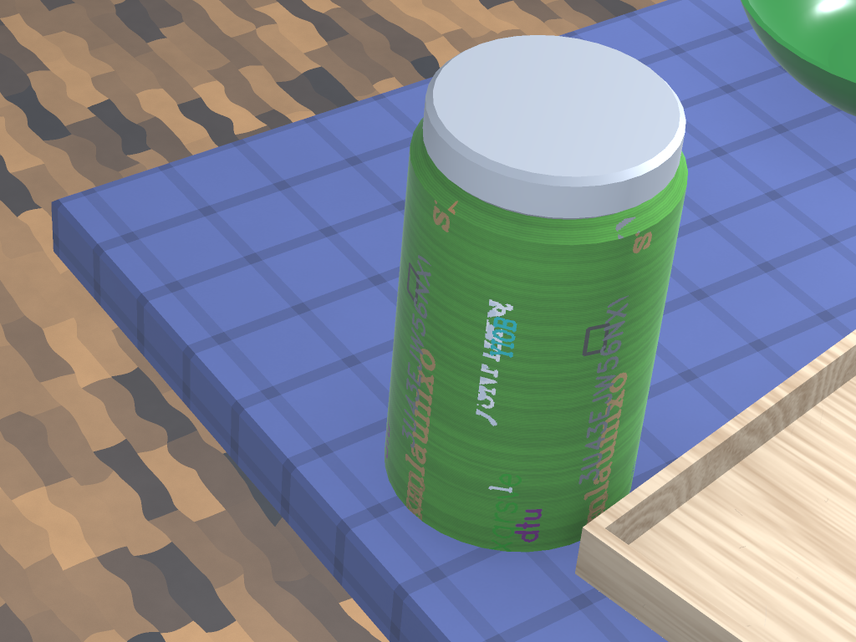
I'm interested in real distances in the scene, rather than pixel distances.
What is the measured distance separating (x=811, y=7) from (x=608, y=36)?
91 millimetres

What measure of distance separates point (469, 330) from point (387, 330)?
0.142 metres

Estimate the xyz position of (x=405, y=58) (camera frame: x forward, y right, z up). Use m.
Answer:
(2.219, -0.023, 0.263)

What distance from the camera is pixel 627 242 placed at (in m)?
0.630

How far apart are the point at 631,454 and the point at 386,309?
0.132m

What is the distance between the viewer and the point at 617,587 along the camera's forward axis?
689mm

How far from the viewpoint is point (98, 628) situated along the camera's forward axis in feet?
5.291

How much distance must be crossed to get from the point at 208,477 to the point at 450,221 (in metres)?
1.132

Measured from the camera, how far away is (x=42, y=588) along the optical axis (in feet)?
5.376

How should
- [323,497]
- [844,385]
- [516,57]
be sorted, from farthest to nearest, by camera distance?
[844,385] > [323,497] > [516,57]

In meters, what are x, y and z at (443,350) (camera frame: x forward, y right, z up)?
(0.662, 0.005, -0.009)

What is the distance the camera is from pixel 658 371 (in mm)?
784

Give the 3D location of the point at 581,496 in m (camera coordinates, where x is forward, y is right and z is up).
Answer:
(0.694, 0.048, -0.055)

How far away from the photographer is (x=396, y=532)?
0.714 meters

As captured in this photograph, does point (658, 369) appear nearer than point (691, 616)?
No

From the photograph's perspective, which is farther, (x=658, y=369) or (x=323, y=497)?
(x=658, y=369)

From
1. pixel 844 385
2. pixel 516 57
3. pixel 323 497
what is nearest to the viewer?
pixel 516 57

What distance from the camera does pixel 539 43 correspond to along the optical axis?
0.665m

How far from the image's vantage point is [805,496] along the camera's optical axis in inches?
28.84

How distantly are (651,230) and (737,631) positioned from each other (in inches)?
4.91

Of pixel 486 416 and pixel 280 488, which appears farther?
pixel 280 488

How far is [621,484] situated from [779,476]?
2.50 inches

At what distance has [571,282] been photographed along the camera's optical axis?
24.89 inches
